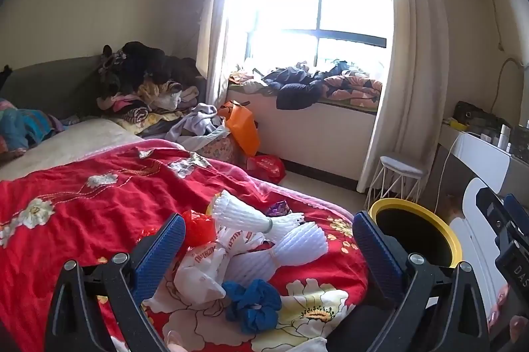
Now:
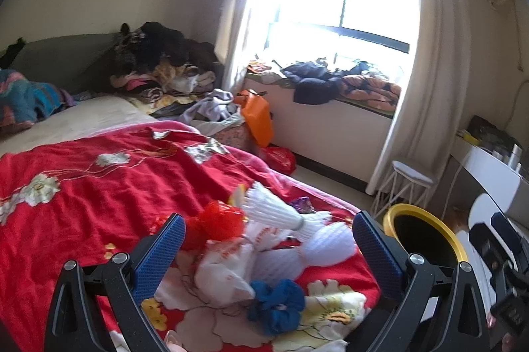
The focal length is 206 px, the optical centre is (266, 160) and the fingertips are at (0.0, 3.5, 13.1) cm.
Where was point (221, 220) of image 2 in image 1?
[194, 227]
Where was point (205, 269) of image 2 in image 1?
[181, 273]
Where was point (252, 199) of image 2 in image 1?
[219, 206]
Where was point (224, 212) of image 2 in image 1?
[195, 220]
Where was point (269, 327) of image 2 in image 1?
[246, 326]
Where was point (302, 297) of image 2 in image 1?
[277, 296]
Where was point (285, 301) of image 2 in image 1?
[259, 301]
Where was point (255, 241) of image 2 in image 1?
[227, 245]
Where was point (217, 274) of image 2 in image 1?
[192, 277]
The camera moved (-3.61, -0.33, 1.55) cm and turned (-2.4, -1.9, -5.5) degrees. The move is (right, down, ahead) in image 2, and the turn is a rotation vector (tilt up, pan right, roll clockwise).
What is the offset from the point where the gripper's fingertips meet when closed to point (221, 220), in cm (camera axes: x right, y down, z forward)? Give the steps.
In image 1: (194, 227)
Lens distortion: too large to triangulate
Estimated depth ≈ 21.1 cm
Right of the camera ≈ -4.8 cm
Down from the camera ≈ 6.4 cm
From the fingertips = (right, down, depth) - fingertips = (-4.8, 6.4, 21.1) - (0.0, 3.5, 13.1) = (-4.8, 2.9, 8.0) cm
Would closing now pinch that exact spot? no
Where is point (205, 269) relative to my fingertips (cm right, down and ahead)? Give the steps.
In image 1: (181, 273)
Lens distortion: too large to triangulate
Estimated depth ≈ 17.5 cm
Right of the camera ≈ -6.0 cm
Down from the camera ≈ 10.7 cm
From the fingertips = (right, down, depth) - fingertips = (-6.0, 10.7, 17.5) - (0.0, 3.5, 13.1) = (-6.0, 7.2, 4.4) cm
Would closing now pinch that exact spot? no
